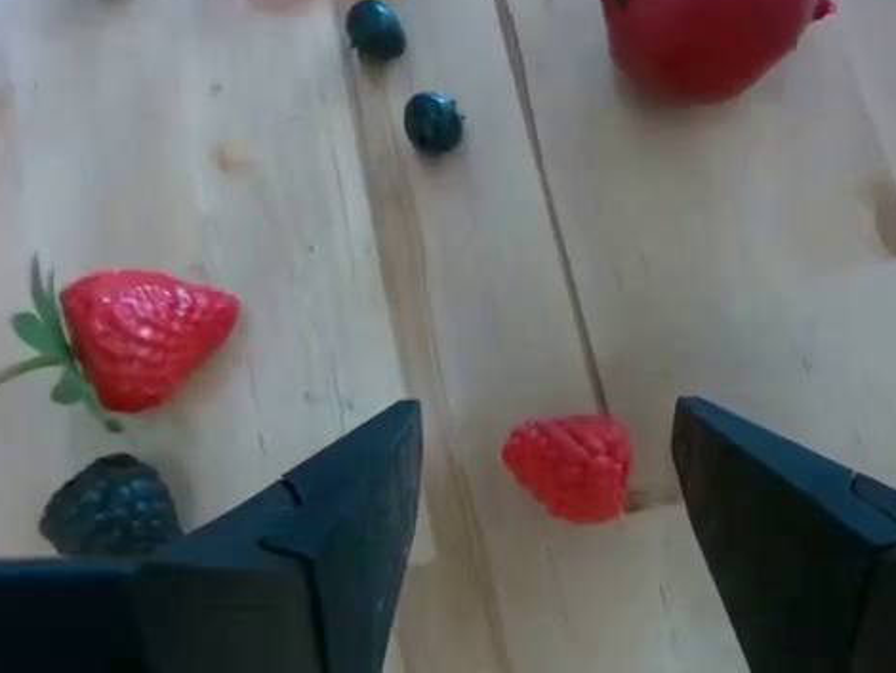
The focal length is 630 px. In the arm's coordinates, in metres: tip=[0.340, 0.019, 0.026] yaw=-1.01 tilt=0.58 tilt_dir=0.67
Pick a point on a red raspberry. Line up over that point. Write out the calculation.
Red raspberry: pixel (569, 462)
Spot straight below the gripper: (559, 440)
Offset right in the image ≈ 0.002 m
Offset up in the image ≈ -0.005 m
Image right, in the arm's axes = (cos(yaw), sin(yaw)) = (cos(-1.01), sin(-1.01)) = (0.532, -0.847)
Image up, in the arm's axes = (-sin(yaw), cos(yaw)) = (0.847, 0.532)
Move = offset right · image right + offset up · image up = 0.002 · (0.532, -0.847) + (-0.005) · (0.847, 0.532) = (-0.003, -0.004) m
Target = tip + move = (0.340, 0.019) + (-0.003, -0.004) = (0.337, 0.015) m
Length of the move = √((-0.003)² + (-0.004)²) = 0.005 m
Lined up to begin with (within 0.02 m)? 0.005 < 0.02, so yes
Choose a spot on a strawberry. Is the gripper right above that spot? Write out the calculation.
Strawberry: pixel (138, 338)
Spot straight below the gripper: (559, 440)
Offset right in the image ≈ -0.086 m
Offset up in the image ≈ 0.020 m
Image right, in the arm's axes = (cos(yaw), sin(yaw)) = (cos(-1.01), sin(-1.01)) = (0.532, -0.847)
Image up, in the arm's axes = (-sin(yaw), cos(yaw)) = (0.847, 0.532)
Move = offset right · image right + offset up · image up = -0.086 · (0.532, -0.847) + 0.020 · (0.847, 0.532) = (-0.029, 0.083) m
Target = tip + move = (0.340, 0.019) + (-0.029, 0.083) = (0.311, 0.102) m
Length of the move = √((-0.029)² + 0.083²) = 0.088 m
Lined up (within 0.02 m)? 0.088 ≥ 0.02, so no
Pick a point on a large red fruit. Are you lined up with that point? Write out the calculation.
Large red fruit: pixel (708, 31)
Spot straight below the gripper: (559, 440)
Offset right in the image ≈ 0.033 m
Offset up in the image ≈ 0.086 m
Image right, in the arm's axes = (cos(yaw), sin(yaw)) = (cos(-1.01), sin(-1.01)) = (0.532, -0.847)
Image up, in the arm's axes = (-sin(yaw), cos(yaw)) = (0.847, 0.532)
Move = offset right · image right + offset up · image up = 0.033 · (0.532, -0.847) + 0.086 · (0.847, 0.532) = (0.090, 0.018) m
Target = tip + move = (0.340, 0.019) + (0.090, 0.018) = (0.430, 0.037) m
Length of the move = √(0.090² + 0.018²) = 0.092 m
Lined up (within 0.02 m)? 0.092 ≥ 0.02, so no
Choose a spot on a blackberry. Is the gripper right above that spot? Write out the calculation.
Blackberry: pixel (113, 509)
Spot straight below the gripper: (559, 440)
Offset right in the image ≈ -0.094 m
Offset up in the image ≈ -0.015 m
Image right, in the arm's axes = (cos(yaw), sin(yaw)) = (cos(-1.01), sin(-1.01)) = (0.532, -0.847)
Image up, in the arm's axes = (-sin(yaw), cos(yaw)) = (0.847, 0.532)
Move = offset right · image right + offset up · image up = -0.094 · (0.532, -0.847) + (-0.015) · (0.847, 0.532) = (-0.063, 0.072) m
Target = tip + move = (0.340, 0.019) + (-0.063, 0.072) = (0.277, 0.091) m
Length of the move = √((-0.063)² + 0.072²) = 0.096 m
Lined up (within 0.02 m)? 0.096 ≥ 0.02, so no
